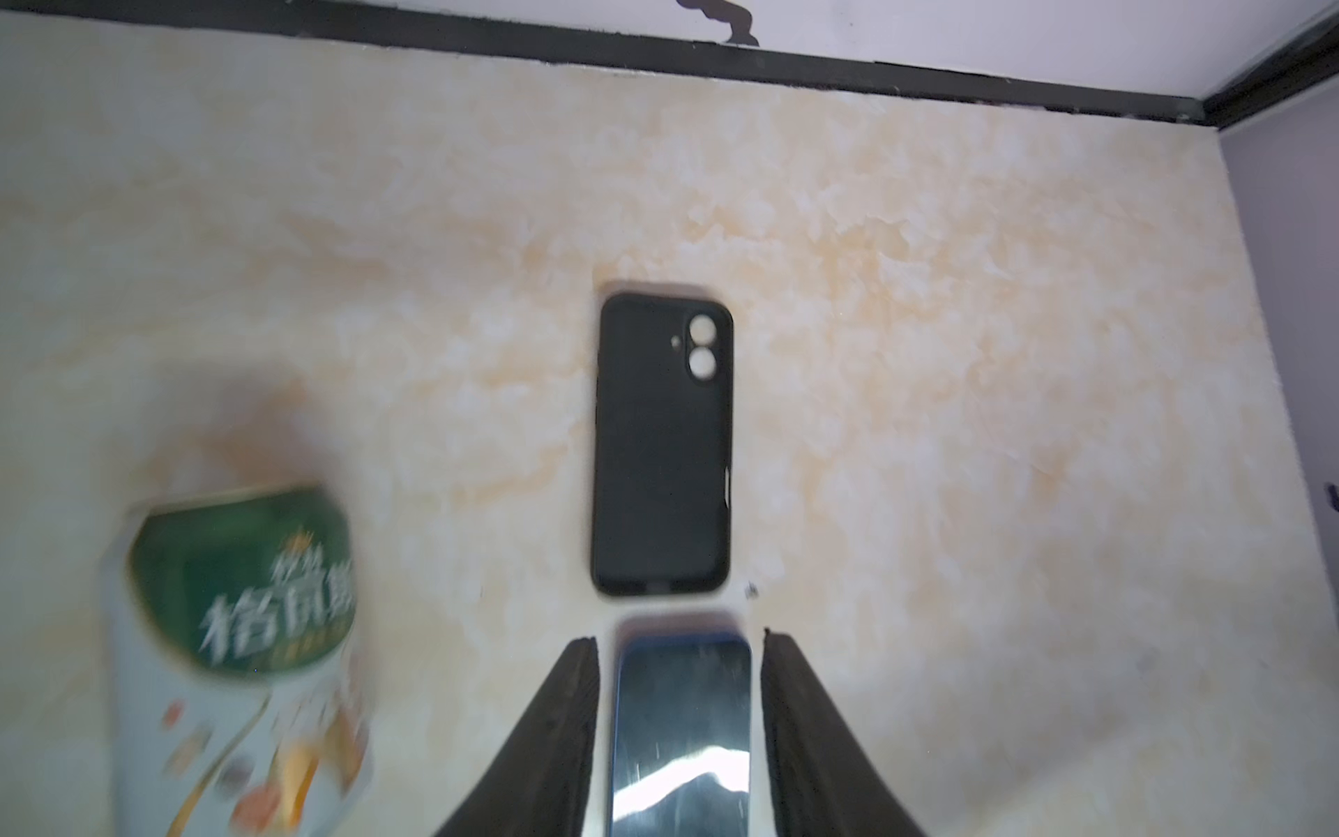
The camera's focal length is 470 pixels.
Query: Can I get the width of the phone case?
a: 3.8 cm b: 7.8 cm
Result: b
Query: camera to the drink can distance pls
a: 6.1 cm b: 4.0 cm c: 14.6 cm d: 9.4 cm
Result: c
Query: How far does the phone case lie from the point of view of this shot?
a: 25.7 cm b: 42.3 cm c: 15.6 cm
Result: a
